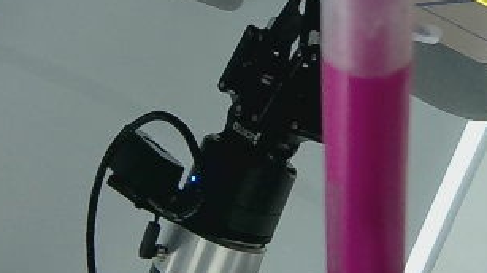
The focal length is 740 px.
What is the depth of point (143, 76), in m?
2.49
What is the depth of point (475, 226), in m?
2.66
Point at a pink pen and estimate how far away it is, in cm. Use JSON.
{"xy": [365, 97], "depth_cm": 12.9}
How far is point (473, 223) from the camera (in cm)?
265.9
